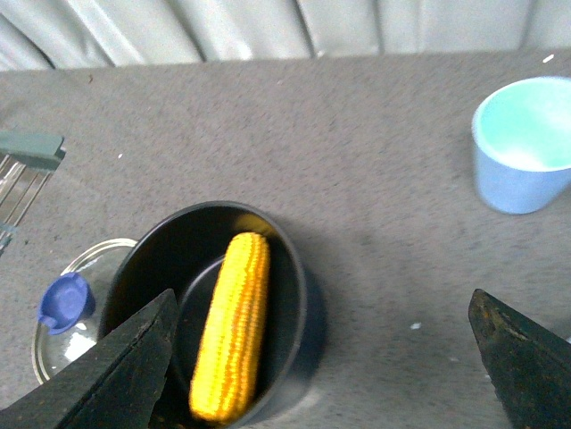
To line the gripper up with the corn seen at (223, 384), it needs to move 6 centimetres left.
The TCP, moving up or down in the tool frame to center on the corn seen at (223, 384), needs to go 17 centimetres down.
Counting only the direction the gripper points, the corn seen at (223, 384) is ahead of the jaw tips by 9 centimetres.
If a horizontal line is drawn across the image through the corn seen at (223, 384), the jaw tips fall above it.
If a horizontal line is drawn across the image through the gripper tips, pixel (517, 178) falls above it.
